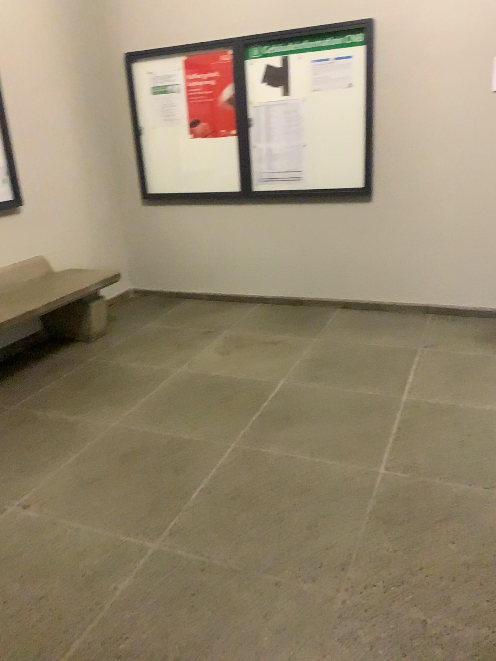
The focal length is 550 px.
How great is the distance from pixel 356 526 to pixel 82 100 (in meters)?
3.82

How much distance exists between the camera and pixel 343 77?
3.80 metres

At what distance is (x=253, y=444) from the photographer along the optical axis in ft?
8.37

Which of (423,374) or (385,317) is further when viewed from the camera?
(385,317)

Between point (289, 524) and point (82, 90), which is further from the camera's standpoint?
point (82, 90)

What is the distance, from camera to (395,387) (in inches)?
118

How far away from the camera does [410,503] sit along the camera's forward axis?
82.2 inches

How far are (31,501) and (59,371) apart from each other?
4.42 feet

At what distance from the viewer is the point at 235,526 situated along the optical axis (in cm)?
203

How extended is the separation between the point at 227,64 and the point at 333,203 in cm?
130

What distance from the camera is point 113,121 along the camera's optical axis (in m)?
4.60

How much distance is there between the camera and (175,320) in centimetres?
429

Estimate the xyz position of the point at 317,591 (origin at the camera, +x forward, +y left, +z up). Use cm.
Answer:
(172, -22, -84)

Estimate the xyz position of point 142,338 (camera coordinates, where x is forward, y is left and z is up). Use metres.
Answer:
(3.97, 0.76, -0.11)

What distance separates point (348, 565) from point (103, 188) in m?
3.79

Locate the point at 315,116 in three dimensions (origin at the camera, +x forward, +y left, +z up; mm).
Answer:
(3959, -492, 1493)

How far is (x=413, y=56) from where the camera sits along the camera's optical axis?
142 inches

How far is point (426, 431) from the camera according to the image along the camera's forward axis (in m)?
2.56

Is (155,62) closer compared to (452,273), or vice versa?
(452,273)

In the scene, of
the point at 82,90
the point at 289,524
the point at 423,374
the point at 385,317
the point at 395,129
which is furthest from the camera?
the point at 82,90

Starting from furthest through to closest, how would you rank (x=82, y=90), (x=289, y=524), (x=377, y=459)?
(x=82, y=90)
(x=377, y=459)
(x=289, y=524)

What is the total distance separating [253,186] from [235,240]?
47 centimetres

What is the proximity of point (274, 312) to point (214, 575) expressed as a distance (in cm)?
270
